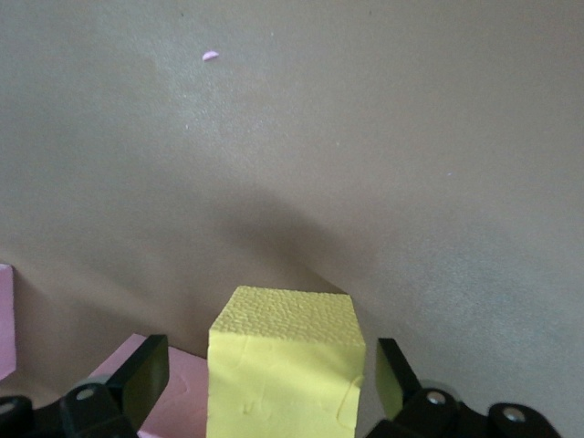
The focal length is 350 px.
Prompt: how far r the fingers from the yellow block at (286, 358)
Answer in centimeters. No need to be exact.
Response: 3cm

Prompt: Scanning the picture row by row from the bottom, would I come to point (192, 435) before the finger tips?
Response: Yes

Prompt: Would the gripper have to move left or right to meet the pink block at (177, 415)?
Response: Left

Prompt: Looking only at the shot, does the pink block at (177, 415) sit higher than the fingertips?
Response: No

